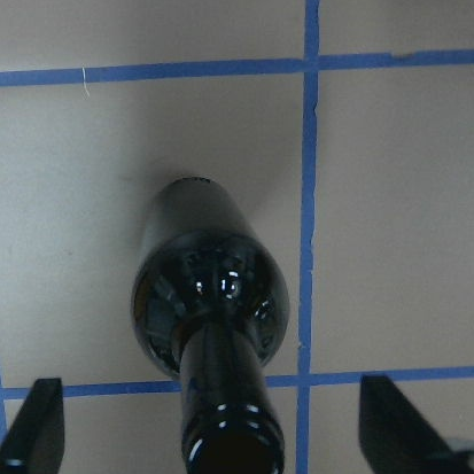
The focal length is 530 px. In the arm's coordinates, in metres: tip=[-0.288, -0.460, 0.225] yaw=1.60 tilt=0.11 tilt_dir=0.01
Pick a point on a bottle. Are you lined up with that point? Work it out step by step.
Bottle: pixel (211, 304)
Spot straight below the gripper: (208, 393)
Error right in the image ≈ 0.005 m
Error up in the image ≈ 0.007 m
Image right, in the arm's axes = (cos(yaw), sin(yaw)) = (cos(1.60), sin(1.60)) = (-0.029, 1.000)
Image up, in the arm's axes = (-sin(yaw), cos(yaw)) = (-1.000, -0.029)
Move = error right × image right + error up × image up = 0.005 × (-0.029, 1.000) + 0.007 × (-1.000, -0.029) = (-0.007, 0.005) m
Goal = tip + move = (-0.288, -0.460) + (-0.007, 0.005) = (-0.295, -0.455) m
Distance to move = √((-0.007)² + 0.005²) = 0.009 m
Lined up (within 0.02 m)? 0.009 < 0.02, so yes
